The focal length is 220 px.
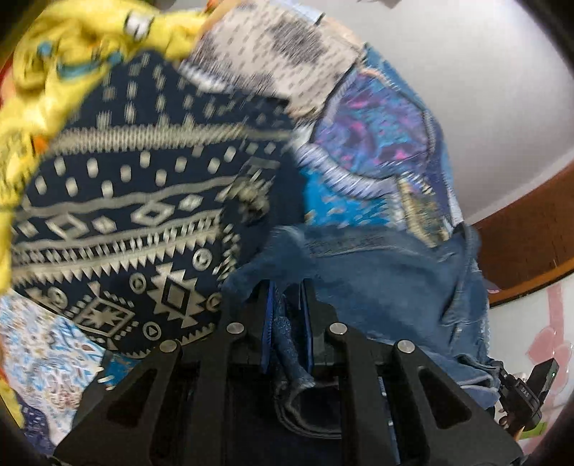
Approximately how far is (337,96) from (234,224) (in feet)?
1.06

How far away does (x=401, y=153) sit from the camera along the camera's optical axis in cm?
29.8

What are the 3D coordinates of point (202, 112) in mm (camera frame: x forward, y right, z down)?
(164, -75, -104)

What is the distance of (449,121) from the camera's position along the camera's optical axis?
1030 mm

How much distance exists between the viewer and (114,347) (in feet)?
0.29

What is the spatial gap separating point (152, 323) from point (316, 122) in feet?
0.97

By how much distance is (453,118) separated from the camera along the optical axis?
3.259 ft

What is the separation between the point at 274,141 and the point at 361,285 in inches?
5.92

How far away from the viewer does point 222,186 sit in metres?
0.15

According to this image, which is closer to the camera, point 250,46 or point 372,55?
point 250,46

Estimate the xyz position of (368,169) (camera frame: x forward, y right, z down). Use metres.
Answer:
(0.266, 0.105, -0.081)

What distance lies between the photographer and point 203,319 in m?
0.12

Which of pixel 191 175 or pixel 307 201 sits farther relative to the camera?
pixel 307 201

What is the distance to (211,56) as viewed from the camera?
21.1 centimetres

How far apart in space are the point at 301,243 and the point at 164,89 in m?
0.17

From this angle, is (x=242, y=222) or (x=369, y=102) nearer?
(x=242, y=222)

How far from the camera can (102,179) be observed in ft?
0.33
